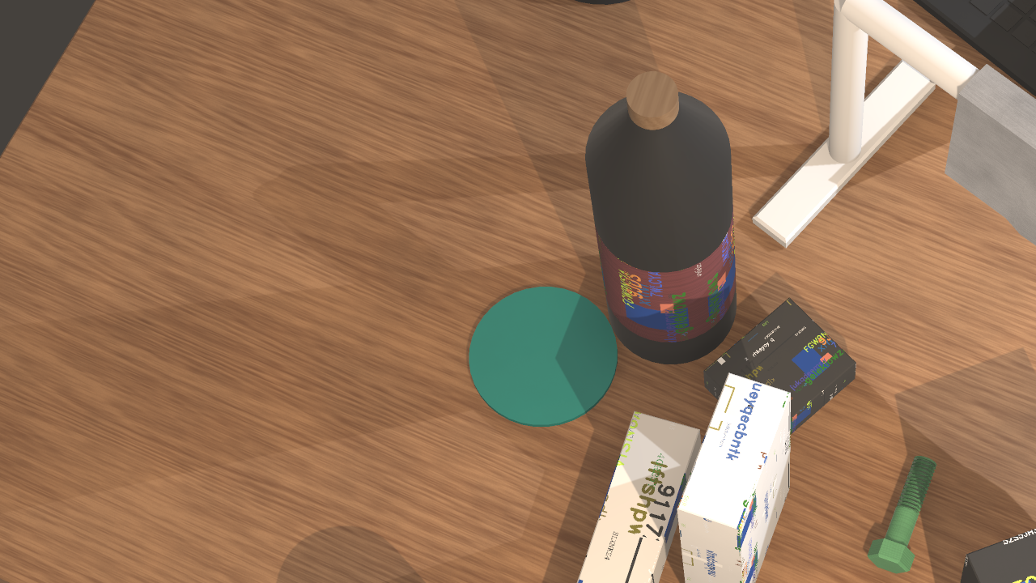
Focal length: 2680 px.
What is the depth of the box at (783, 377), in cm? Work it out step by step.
True size ≈ 6.9 cm
Edge pixels: (745, 334), (814, 413)
Size in pixels = sqrt((814 - 745)^2 + (413 - 334)^2) = 105 px
Distance = focal length * true size / size in pixels = 2680 * 6.9 / 105 = 176.1 cm
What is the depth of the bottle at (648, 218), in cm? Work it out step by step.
True size ≈ 8.6 cm
Edge pixels: (594, 220), (732, 215)
Size in pixels = sqrt((732 - 594)^2 + (220 - 215)^2) = 138 px
Distance = focal length * true size / size in pixels = 2680 * 8.6 / 138 = 167.0 cm
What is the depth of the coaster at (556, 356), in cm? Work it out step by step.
True size ≈ 10.0 cm
Edge pixels: (469, 356), (617, 356)
Size in pixels = 617 - 469 = 148 px
Distance = focal length * true size / size in pixels = 2680 * 10.0 / 148 = 181.1 cm
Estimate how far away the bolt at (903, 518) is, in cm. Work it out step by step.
True size ≈ 8.0 cm
Edge pixels: (886, 569), (926, 457)
Size in pixels = sqrt((926 - 886)^2 + (569 - 457)^2) = 119 px
Distance = focal length * true size / size in pixels = 2680 * 8.0 / 119 = 180.2 cm
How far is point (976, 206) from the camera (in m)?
1.837
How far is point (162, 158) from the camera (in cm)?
190.9
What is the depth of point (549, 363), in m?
1.816
